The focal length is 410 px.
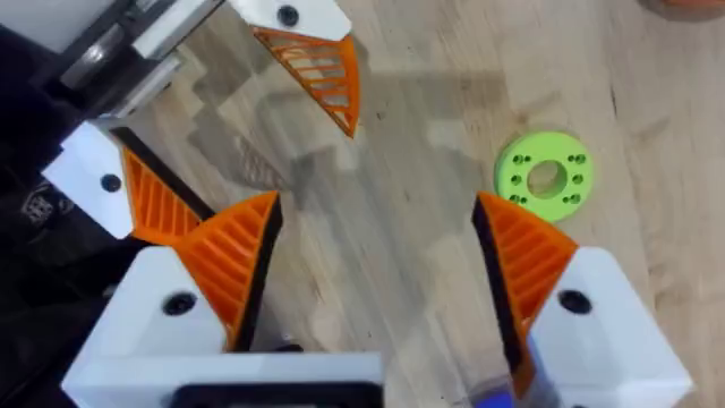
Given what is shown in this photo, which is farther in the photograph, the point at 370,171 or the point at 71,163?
the point at 370,171

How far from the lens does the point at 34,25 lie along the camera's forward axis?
0.172 m

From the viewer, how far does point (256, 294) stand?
0.443ft

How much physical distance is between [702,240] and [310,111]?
1.382 feet

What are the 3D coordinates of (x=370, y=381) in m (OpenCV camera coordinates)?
(0.001, 0.041, 0.092)

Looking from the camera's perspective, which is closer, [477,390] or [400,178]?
[400,178]

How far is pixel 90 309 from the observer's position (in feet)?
3.880

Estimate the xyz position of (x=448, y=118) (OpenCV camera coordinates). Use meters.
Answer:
(0.077, -0.076, 0.395)

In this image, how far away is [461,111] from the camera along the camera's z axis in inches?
15.49

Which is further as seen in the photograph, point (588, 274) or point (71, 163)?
point (71, 163)

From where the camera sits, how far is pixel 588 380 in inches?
3.74

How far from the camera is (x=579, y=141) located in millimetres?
400

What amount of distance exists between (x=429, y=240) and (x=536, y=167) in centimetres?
12.7

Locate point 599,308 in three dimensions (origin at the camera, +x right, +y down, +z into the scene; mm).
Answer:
(63, 30, 112)

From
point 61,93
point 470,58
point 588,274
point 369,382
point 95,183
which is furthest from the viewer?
point 470,58

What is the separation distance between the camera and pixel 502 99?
1.279ft

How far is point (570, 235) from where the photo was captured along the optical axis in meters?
0.428

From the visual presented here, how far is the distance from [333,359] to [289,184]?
328 mm

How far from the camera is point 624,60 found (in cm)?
38.0

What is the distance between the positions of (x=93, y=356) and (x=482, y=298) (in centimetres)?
40.1

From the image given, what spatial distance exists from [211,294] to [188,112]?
316 mm

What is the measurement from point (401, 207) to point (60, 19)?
30.6 centimetres

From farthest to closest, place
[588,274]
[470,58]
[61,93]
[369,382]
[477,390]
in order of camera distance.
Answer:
[477,390], [470,58], [61,93], [588,274], [369,382]
